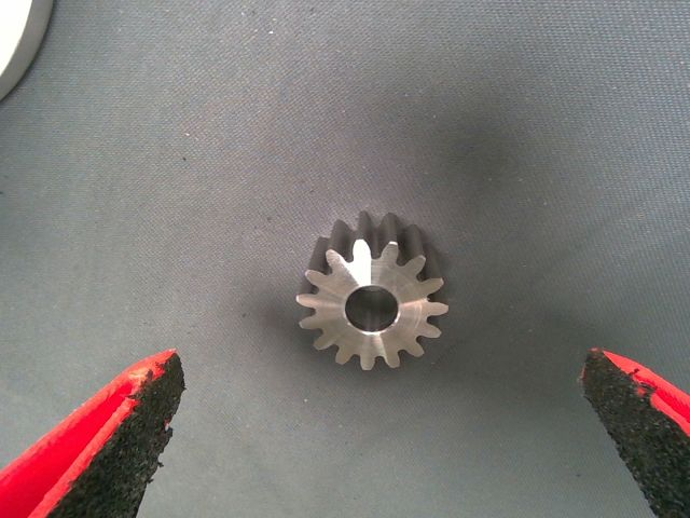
Q1. Which one is deeper in the image, the surface at x=323, y=471 or the mat at x=516, y=130?
A1. The surface at x=323, y=471 sits farther back.

Q2. ok so the surface at x=315, y=138 and the surface at x=507, y=386, which one is further away from the camera in this shot
A2. The farther one is the surface at x=507, y=386.

Q3. How far is the surface at x=197, y=38 from where the picture was taken?
A3. Looks like 0.112 m.

Q4. what depth is the surface at x=176, y=208 at
A4. Looks like 0.132 m.

Q5. Does the surface at x=441, y=166 sit beyond the 0.059 m mark from the camera? Return a boolean.
A5. True

Q6. Is the camera more than 0.06 m away from the surface at x=482, y=31? Return a boolean.
A6. True

